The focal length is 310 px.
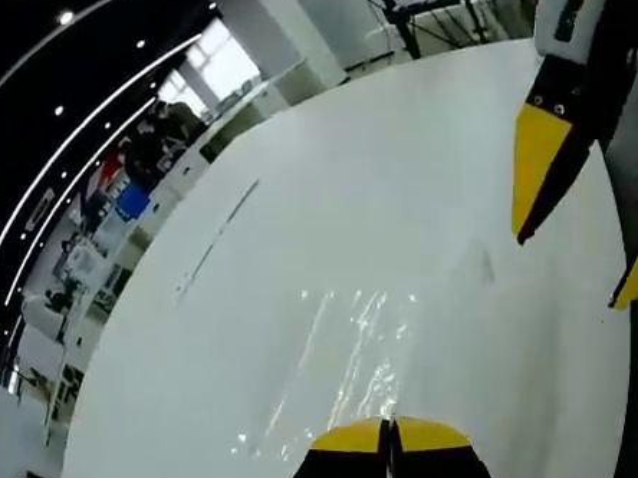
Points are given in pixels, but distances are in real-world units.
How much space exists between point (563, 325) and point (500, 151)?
208 mm

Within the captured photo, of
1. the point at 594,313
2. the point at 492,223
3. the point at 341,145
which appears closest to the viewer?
the point at 594,313

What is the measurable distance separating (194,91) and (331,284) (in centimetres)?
662.5

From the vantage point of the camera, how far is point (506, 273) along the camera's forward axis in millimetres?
186

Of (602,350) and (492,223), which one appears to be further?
(492,223)

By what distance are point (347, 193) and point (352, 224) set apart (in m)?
0.068

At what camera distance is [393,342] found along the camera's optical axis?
20.8 centimetres

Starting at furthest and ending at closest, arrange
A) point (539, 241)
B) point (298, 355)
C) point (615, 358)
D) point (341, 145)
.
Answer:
1. point (341, 145)
2. point (298, 355)
3. point (539, 241)
4. point (615, 358)

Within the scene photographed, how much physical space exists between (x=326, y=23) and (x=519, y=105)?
16.244ft

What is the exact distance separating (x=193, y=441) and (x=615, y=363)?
38.6 cm

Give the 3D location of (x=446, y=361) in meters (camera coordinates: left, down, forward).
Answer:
(-0.081, 0.079, 0.173)

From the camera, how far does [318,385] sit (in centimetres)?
22.1

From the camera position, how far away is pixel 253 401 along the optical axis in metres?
0.249

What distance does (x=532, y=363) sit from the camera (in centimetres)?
13.6

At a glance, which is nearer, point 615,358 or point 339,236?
point 615,358

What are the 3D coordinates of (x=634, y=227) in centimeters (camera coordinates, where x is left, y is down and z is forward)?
(-22.9, -2.0, 13.5)

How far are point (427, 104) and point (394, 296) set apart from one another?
36.4cm

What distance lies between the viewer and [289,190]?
501 mm

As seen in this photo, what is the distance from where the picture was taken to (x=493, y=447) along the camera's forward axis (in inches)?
4.66

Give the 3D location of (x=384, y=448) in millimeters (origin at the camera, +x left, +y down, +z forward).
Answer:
(-18, 65, 77)

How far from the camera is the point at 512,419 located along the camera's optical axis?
12.2cm

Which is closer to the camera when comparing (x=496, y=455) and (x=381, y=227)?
(x=496, y=455)

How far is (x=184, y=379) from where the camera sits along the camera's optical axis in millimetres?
342
